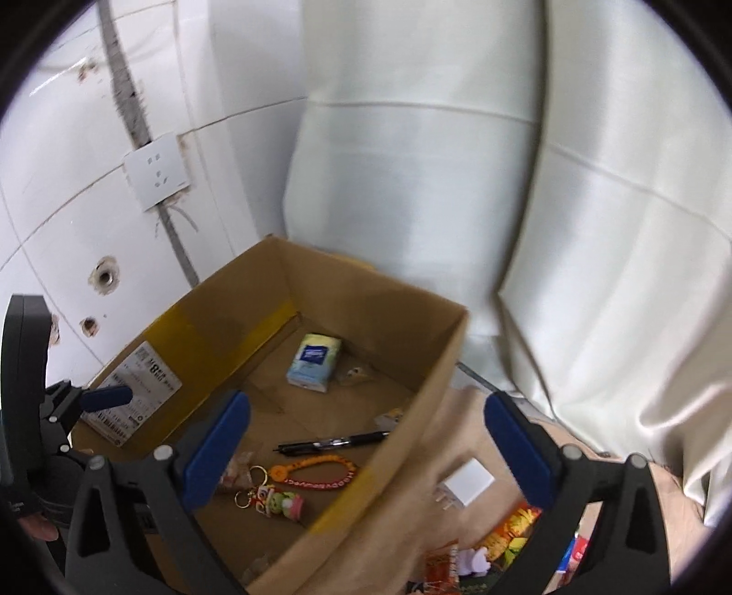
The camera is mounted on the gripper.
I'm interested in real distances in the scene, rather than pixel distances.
Question: How far apart, point to point, are the point at (334, 86) and the point at (211, 216)?
Answer: 32.4 centimetres.

Question: how far apart the point at (467, 426) and the point at (451, 187)
Answer: 22.5 centimetres.

Question: So how far away from us is the point at (431, 462) in this picture?
Answer: 24.0 centimetres.

Question: distance between the point at (287, 150) and the point at (294, 484)?
Answer: 36.1 centimetres.

Question: Depth estimate for the point at (467, 426), please.
Answer: 25.9 centimetres.

Question: Is the point at (294, 484) less than 60 centimetres from the camera? Answer yes or no.
Answer: Yes.

Question: Camera-to-point at (334, 86) range?
Answer: 11.5 centimetres.

